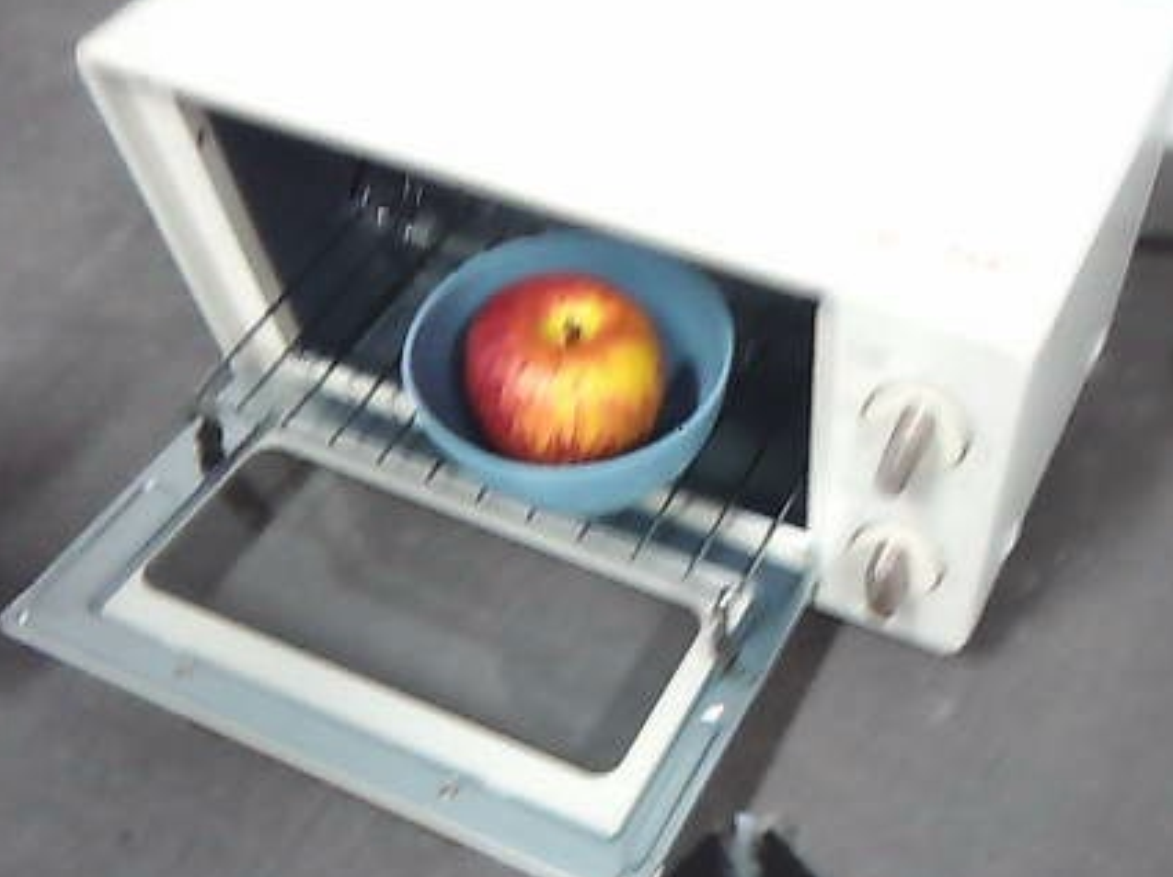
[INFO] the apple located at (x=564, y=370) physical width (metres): 0.073
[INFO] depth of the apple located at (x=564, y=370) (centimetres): 43.5
